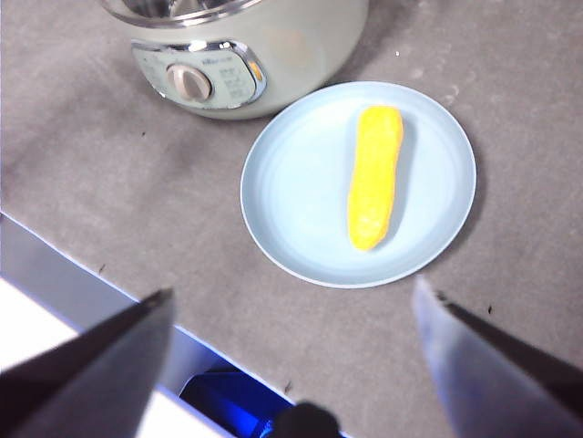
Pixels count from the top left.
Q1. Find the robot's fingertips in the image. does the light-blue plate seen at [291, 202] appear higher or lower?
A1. Higher

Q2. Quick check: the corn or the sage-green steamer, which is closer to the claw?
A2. The corn

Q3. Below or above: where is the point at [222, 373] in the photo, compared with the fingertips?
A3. Below

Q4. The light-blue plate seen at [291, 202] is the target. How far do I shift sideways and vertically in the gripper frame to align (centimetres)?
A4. 0.6 centimetres left, then 5.1 centimetres down

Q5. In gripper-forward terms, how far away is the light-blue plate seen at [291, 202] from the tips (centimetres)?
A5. About 24.2 centimetres

